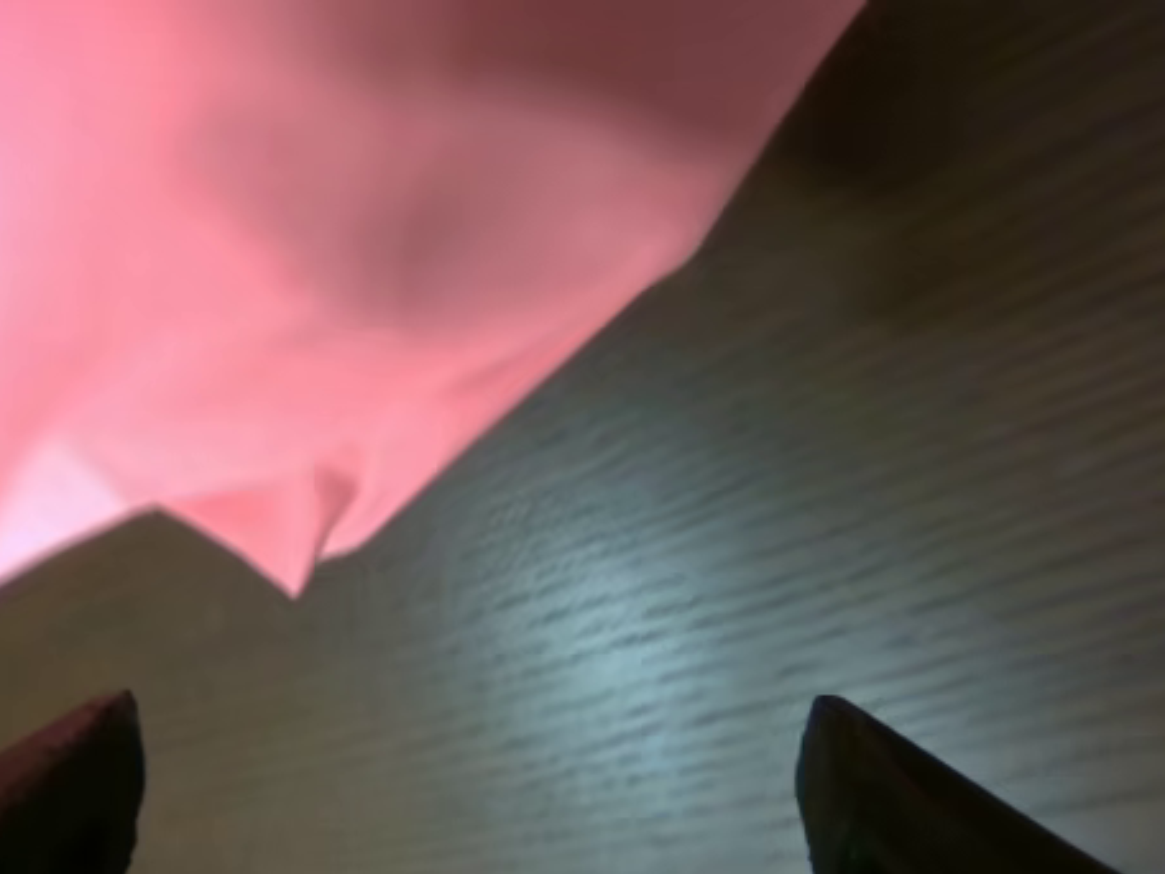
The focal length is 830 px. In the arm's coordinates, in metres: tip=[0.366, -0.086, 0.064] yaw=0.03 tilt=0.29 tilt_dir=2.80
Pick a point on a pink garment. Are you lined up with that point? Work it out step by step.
Pink garment: at (185, 246)
Spot straight below the gripper: (576, 511)
Gap right in the image ≈ -0.075 m
Gap up in the image ≈ 0.051 m
Image right, in the arm's axes = (cos(yaw), sin(yaw)) = (cos(0.03), sin(0.03)) = (1.000, 0.030)
Image up, in the arm's axes = (-sin(yaw), cos(yaw)) = (-0.030, 1.000)
Move = gap right × image right + gap up × image up = -0.075 × (1.000, 0.030) + 0.051 × (-0.030, 1.000) = (-0.077, 0.049) m
Target = tip + move = (0.366, -0.086) + (-0.077, 0.049) = (0.289, -0.037) m
Length of the move = √((-0.077)² + 0.049²) = 0.091 m
Lined up (within 0.02 m)? 0.091 ≥ 0.02, so no
